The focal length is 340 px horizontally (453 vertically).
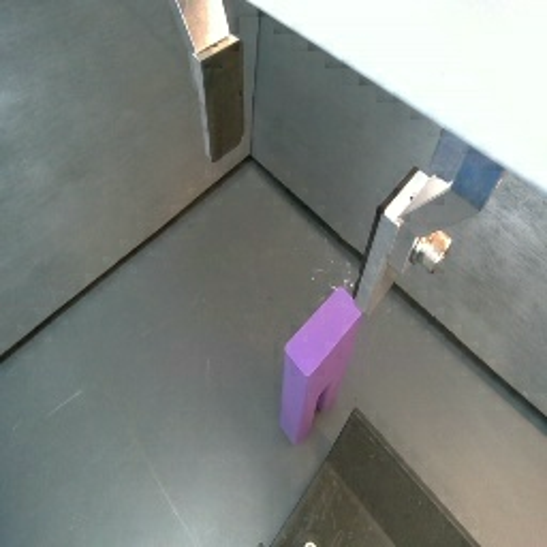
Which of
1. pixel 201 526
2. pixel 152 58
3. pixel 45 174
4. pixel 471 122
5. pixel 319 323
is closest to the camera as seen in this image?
pixel 471 122

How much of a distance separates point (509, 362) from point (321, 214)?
0.205m

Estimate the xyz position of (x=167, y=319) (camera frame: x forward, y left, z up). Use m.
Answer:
(0.328, 0.097, -0.032)

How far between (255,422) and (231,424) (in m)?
0.020

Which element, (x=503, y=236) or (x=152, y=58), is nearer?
(x=503, y=236)

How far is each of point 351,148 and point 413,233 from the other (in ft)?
0.903

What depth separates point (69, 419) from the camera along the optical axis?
0.926 feet

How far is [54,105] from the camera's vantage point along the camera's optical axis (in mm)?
314

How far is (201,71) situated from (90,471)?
0.251 meters

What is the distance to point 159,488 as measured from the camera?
0.258 m

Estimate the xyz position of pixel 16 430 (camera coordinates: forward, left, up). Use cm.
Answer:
(27.8, 21.1, -9.7)

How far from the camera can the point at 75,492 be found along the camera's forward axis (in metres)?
0.256

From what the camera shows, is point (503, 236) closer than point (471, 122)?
No

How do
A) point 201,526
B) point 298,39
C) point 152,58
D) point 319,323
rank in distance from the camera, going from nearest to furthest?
1. point 319,323
2. point 201,526
3. point 152,58
4. point 298,39

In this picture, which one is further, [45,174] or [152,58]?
[152,58]

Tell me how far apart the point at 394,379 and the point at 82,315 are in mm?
302

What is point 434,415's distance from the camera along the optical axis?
0.932 feet

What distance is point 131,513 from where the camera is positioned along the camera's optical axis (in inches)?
9.83

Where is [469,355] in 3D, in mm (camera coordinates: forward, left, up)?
(310, -188, -56)

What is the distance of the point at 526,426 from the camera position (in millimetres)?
280

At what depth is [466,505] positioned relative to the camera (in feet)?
0.829

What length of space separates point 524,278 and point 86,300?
407 millimetres

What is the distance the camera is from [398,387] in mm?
296
